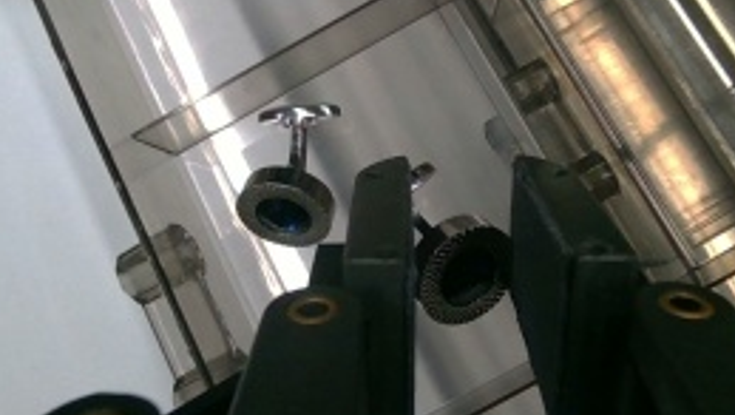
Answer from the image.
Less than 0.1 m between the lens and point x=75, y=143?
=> No.
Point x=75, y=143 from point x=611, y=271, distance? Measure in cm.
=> 18.6 cm.
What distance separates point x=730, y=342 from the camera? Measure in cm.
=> 6.2 cm.
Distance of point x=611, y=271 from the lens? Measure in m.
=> 0.072 m.
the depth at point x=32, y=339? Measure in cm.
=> 20.1 cm.
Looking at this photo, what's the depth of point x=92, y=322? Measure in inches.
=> 7.8 in.
